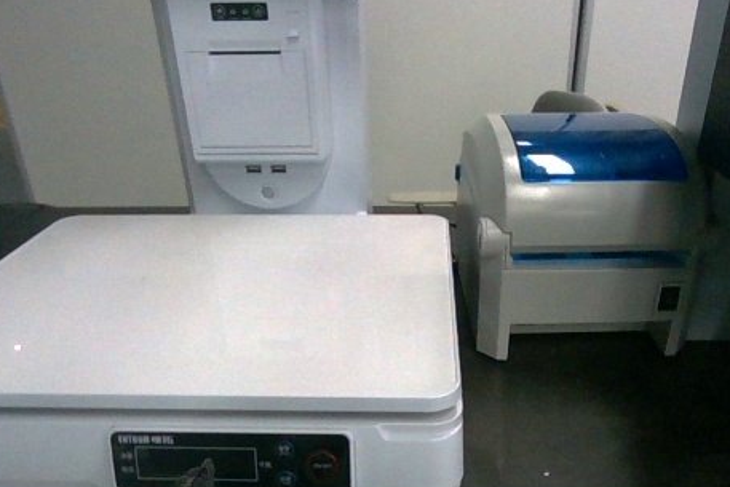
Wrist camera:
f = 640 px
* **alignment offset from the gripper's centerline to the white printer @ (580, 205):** 10.9 cm right, 8.1 cm down
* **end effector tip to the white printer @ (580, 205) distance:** 40.7 cm
